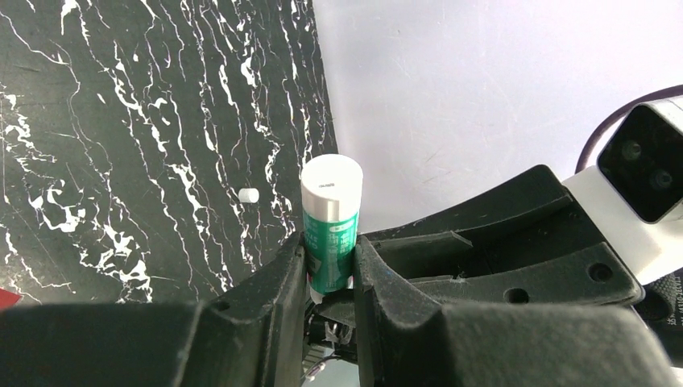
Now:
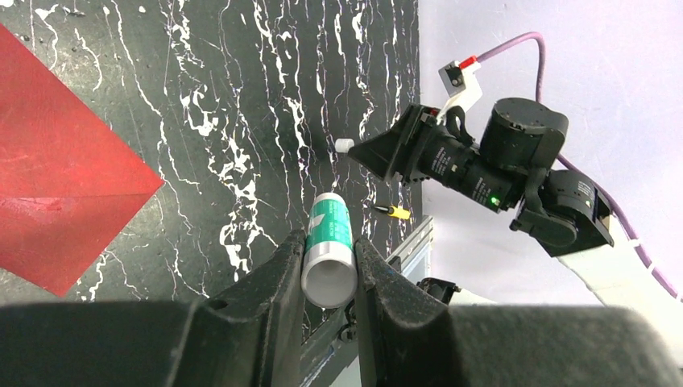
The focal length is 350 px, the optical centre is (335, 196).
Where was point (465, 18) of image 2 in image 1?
[365, 43]
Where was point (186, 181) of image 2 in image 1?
[52, 286]
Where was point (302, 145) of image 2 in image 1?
[198, 207]
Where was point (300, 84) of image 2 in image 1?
[185, 147]
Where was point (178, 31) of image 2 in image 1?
[14, 132]
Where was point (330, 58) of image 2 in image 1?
[219, 111]
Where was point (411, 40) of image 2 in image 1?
[315, 70]
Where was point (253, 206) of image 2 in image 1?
[146, 286]
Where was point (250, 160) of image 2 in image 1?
[135, 240]
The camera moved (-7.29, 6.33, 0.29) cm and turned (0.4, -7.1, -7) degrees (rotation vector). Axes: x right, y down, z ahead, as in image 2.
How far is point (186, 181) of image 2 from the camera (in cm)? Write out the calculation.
Match in image 1: (52, 286)
Lens distortion: small
Without the rotation = (52, 286) rotated by (-0.4, 7.1, 7) degrees = (109, 251)
Disparity in x = 109 − 186 = -77 px
Pixels from centre = 109 − 335 = -226 px
Depth = (focal length × move right − pixels from centre × move ahead) ÷ disparity = (350 × (-7.29) − (-226) × 0.29) ÷ (-77) = (-2551.5 − (-65.54)) ÷ (-77) = -2485.96 ÷ (-77) = 32.3 cm
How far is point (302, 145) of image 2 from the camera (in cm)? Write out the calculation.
Match in image 1: (198, 207)
Lens distortion: small
Without the rotation = (198, 207) rotated by (-0.4, 7.1, 7) degrees = (245, 195)
Disparity in x = 245 − 302 = -57 px
Pixels from centre = 245 − 335 = -90 px
Depth = (focal length × move right − pixels from centre × move ahead) ÷ disparity = (350 × (-7.29) − (-90) × 0.29) ÷ (-57) = (-2551.5 − (-26.1)) ÷ (-57) = -2525.4 ÷ (-57) = 44.3 cm
